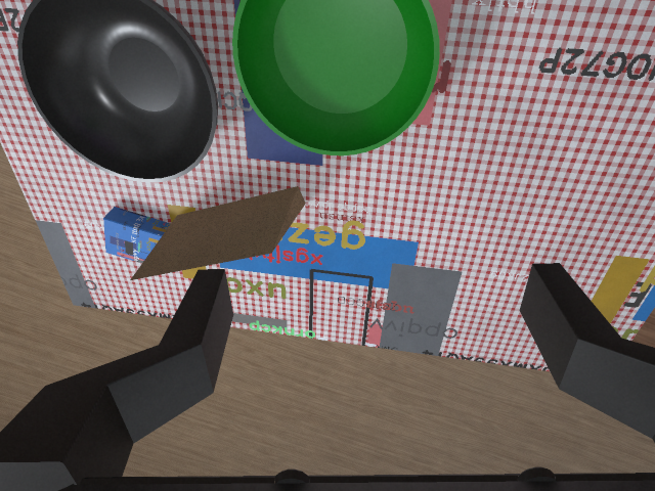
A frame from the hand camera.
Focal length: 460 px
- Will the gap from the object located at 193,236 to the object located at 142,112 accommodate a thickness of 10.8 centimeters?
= No.
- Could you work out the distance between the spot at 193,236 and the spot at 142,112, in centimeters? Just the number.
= 10.4
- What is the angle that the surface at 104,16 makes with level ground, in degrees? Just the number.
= 34
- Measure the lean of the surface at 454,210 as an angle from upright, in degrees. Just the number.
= 90
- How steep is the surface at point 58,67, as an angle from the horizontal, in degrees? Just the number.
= 52
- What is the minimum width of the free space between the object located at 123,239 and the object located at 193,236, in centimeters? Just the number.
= 0.9
